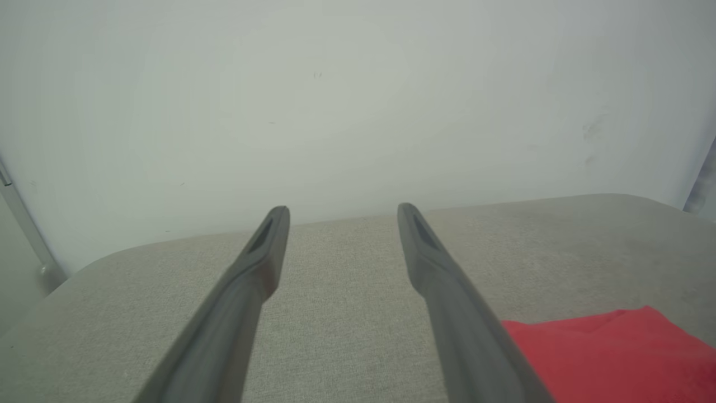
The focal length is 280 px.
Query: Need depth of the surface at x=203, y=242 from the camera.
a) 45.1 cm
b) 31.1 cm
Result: a
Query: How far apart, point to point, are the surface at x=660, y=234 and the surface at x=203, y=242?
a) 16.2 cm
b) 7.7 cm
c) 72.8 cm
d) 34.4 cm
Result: c
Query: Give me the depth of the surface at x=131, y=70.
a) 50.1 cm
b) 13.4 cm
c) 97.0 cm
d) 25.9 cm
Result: a
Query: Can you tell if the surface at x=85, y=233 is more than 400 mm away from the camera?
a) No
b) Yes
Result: b
